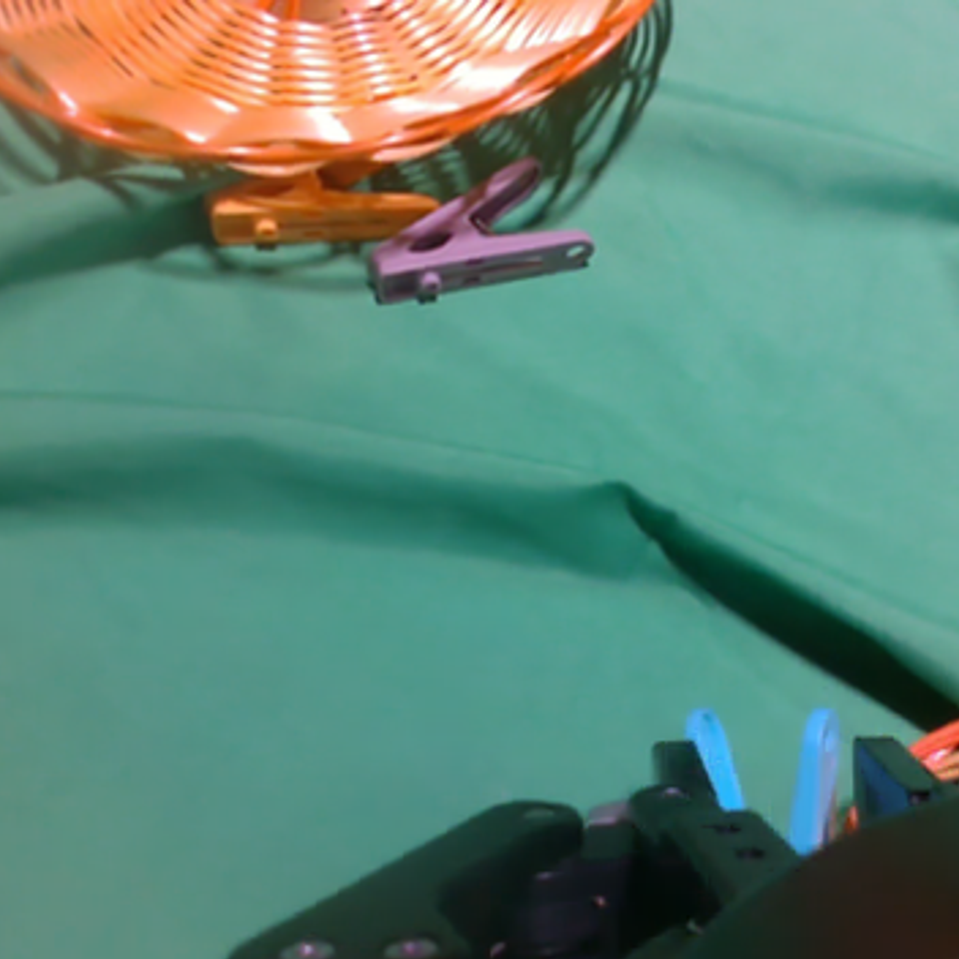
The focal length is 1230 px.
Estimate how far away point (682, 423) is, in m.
0.304
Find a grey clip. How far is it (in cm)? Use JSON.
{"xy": [475, 252], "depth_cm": 30.7}
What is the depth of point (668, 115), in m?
0.344
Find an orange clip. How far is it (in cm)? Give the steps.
Pixel: (298, 219)
Edge pixels: (209, 214), (437, 201)
Span in pixels = sqrt((437 - 209)^2 + (214 - 201)^2) = 228 px
True span: about 5.5 cm
Distance from the camera = focal length * true span / span in pixels = 1230 * 5.5 / 228 = 29.7 cm
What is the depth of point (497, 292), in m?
0.313
